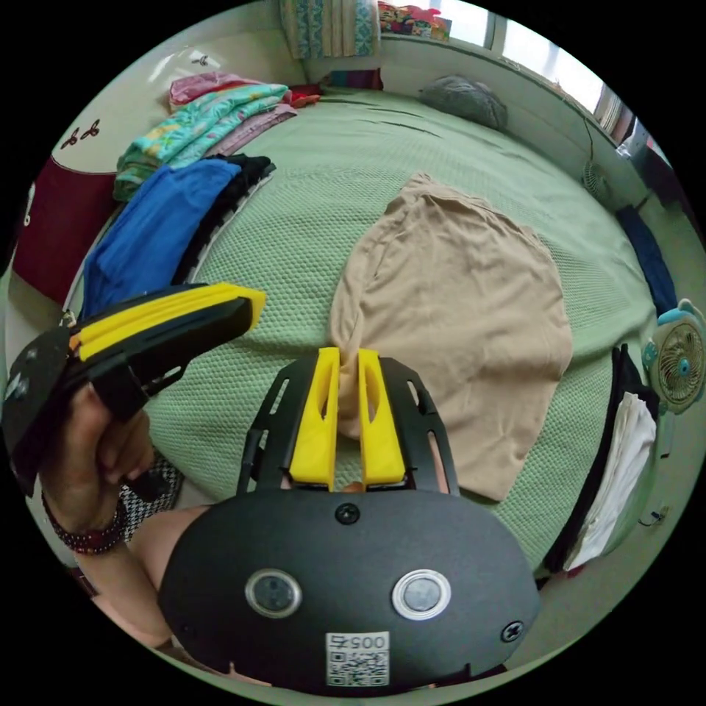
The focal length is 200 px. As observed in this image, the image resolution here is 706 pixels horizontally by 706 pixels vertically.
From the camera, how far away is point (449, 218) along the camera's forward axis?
8.24 inches

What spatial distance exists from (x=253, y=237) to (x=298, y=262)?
8.6cm

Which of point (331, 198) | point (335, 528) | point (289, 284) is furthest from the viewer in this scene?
point (331, 198)

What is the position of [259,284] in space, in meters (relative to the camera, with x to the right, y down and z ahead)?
(-0.108, -0.082, 0.210)

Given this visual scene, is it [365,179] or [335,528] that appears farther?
[365,179]

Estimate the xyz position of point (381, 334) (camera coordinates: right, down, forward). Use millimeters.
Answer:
(25, -21, 194)

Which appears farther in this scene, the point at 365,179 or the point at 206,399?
the point at 365,179

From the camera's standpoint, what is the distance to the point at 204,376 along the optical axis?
20.0 cm

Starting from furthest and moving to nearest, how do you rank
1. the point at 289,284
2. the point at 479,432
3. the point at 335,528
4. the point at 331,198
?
the point at 331,198, the point at 289,284, the point at 479,432, the point at 335,528

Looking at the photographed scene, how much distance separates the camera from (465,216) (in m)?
0.207

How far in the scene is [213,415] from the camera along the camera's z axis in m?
0.194

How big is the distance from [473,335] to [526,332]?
77 mm

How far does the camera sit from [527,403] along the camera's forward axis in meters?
0.177

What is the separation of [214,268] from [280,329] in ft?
0.477

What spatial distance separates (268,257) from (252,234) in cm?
5.4

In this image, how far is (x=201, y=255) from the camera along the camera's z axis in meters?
0.216

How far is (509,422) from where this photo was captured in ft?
0.581

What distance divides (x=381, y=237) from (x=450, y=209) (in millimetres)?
108

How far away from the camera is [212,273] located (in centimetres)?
22.0

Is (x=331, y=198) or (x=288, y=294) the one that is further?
(x=331, y=198)

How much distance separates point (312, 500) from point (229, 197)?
0.346 meters

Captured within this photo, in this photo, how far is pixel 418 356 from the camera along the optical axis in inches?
7.30

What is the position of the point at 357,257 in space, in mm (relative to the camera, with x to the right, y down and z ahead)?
(3, -108, 206)
